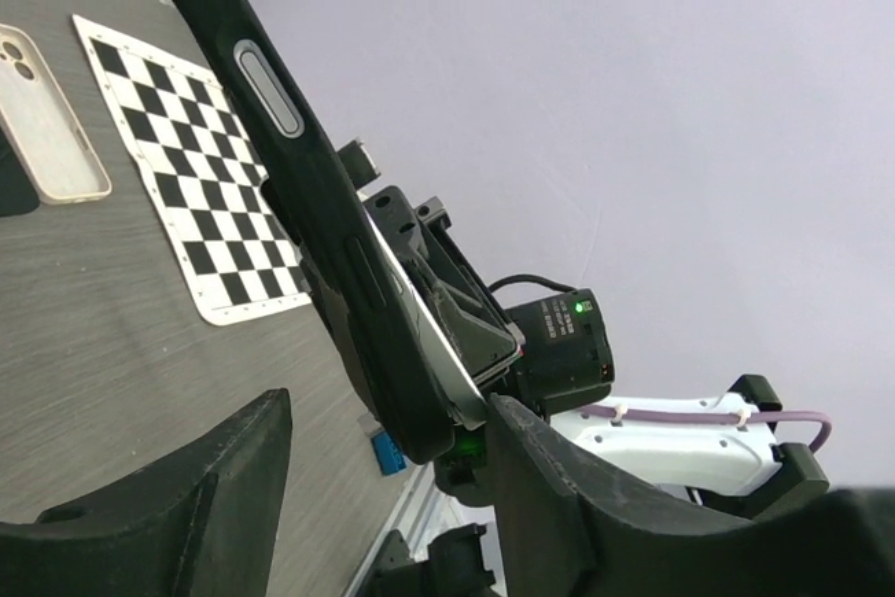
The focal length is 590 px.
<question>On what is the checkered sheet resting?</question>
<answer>The checkered sheet is resting on the grey tabletop.</answer>
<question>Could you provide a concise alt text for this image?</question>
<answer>Robotic equipment handling a phone case above a table</answer>
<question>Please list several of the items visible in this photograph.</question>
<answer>Checkerboard, phone cases, robotic arm, gripper fingers, blue object</answer>
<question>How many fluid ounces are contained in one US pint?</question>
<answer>One US pint contains 16 US fluid ounces.</answer>
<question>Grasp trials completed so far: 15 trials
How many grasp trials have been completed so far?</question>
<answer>A total of 15 trials have been completed so far.</answer>
<question>Give the distance from the end effector fingertips to the black case at pixel (x=335, y=235). A rough figure will do.</question>
<answer>5 cm</answer>
